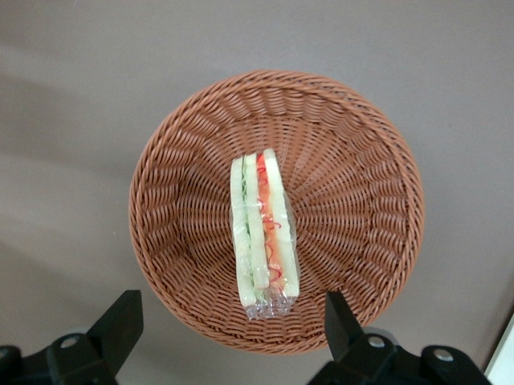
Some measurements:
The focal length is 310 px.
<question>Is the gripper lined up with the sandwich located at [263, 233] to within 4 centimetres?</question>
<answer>Yes</answer>
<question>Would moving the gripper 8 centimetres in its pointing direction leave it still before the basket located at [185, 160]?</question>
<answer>Yes</answer>
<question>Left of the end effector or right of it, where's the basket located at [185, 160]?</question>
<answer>Left</answer>
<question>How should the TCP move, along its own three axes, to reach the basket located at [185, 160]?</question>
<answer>Left by 6.7 centimetres, then up by 6.1 centimetres, then forward by 18.8 centimetres</answer>
